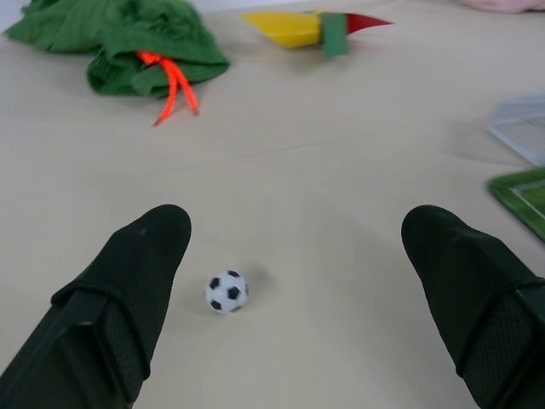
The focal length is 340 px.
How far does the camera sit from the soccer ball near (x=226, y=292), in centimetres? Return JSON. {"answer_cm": 17.9}
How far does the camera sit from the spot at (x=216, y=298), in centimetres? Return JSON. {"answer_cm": 17.8}
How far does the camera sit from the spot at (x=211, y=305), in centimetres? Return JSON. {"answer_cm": 17.8}
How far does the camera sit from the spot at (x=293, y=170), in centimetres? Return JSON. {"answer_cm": 27.0}
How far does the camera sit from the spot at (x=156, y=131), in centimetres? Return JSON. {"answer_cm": 32.0}
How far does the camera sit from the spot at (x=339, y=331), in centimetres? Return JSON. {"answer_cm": 17.1}
